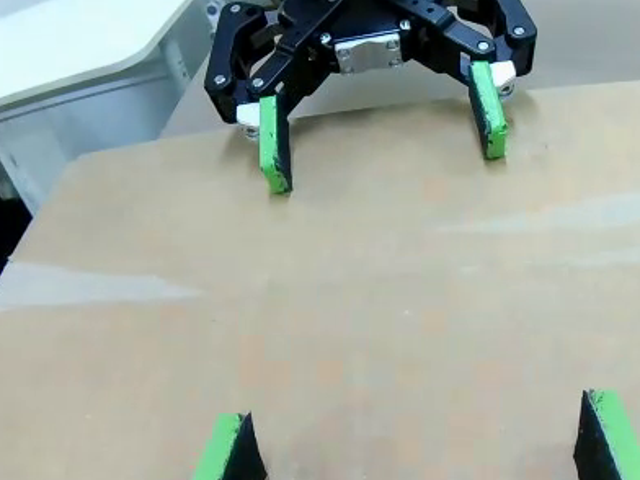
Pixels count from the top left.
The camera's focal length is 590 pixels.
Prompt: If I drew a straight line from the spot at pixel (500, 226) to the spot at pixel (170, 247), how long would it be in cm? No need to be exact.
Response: Somewhere around 13 centimetres.

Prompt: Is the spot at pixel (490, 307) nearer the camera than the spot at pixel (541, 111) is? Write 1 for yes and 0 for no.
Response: 1

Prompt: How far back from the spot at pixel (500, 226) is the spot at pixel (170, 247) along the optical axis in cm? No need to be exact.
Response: My estimate is 3 centimetres.

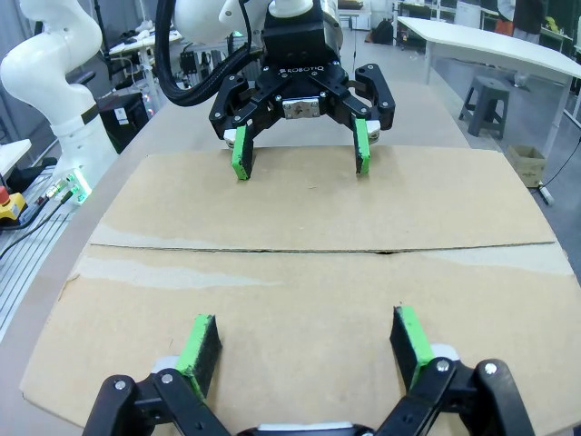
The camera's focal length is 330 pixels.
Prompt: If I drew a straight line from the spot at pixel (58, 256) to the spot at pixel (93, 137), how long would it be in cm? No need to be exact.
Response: Somewhere around 34 centimetres.

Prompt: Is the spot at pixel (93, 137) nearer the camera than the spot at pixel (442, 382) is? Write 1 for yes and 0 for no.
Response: 0

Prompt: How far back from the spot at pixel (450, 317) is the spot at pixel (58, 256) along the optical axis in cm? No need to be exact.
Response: My estimate is 21 centimetres.

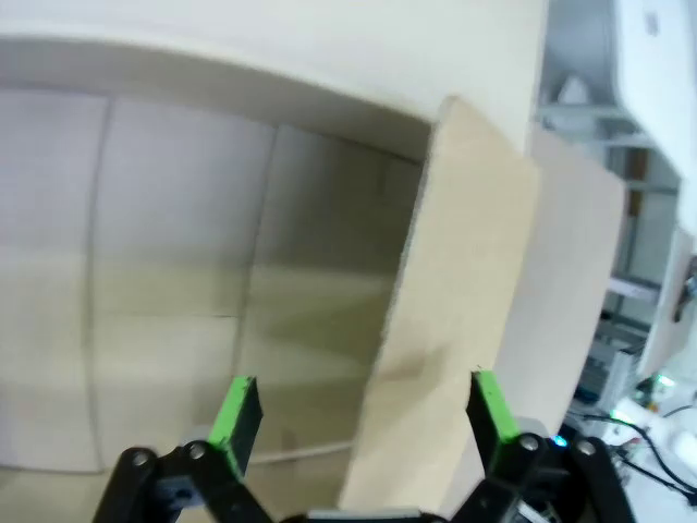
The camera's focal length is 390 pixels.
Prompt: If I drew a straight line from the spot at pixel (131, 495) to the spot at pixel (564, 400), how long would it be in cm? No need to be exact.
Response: Somewhere around 63 centimetres.

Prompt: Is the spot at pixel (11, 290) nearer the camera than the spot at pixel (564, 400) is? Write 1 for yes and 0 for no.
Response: 1

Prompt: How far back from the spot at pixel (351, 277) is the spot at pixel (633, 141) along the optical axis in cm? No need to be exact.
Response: My estimate is 88 centimetres.

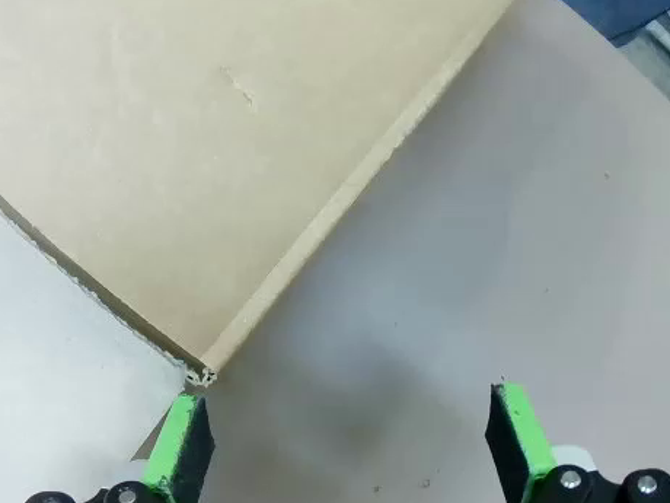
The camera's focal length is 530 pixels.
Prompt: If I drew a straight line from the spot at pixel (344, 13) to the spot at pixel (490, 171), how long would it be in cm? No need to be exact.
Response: Somewhere around 16 centimetres.

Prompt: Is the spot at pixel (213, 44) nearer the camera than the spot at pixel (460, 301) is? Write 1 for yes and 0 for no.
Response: 1

